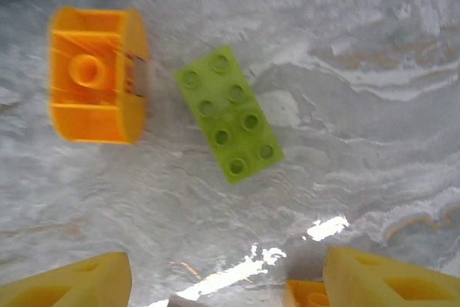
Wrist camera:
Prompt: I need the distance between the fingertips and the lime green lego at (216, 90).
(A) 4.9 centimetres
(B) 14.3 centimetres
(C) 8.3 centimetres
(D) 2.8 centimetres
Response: (C)

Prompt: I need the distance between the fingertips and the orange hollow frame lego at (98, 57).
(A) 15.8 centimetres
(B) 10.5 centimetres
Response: (B)

